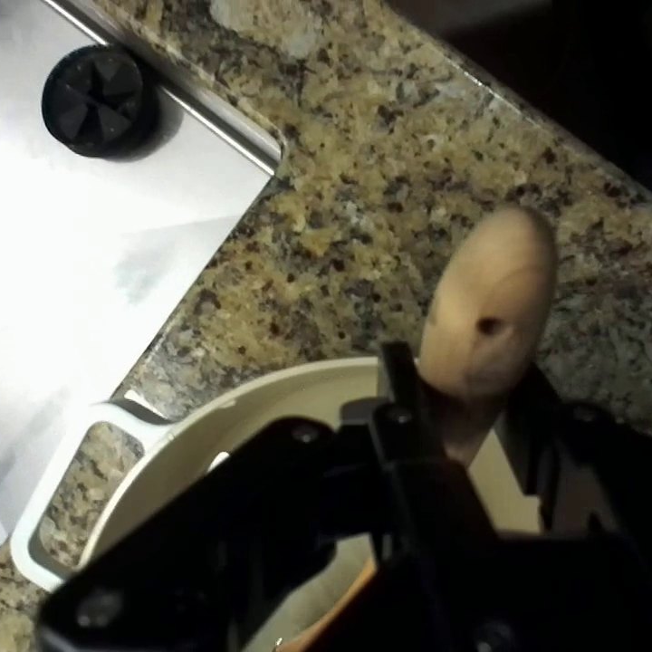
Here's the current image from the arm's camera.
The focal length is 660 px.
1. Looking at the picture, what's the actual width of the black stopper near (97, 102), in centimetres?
8.7
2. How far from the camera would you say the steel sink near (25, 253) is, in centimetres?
53.5
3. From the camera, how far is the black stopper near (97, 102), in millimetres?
494
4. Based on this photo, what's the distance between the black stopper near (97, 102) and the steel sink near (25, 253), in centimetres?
13.6
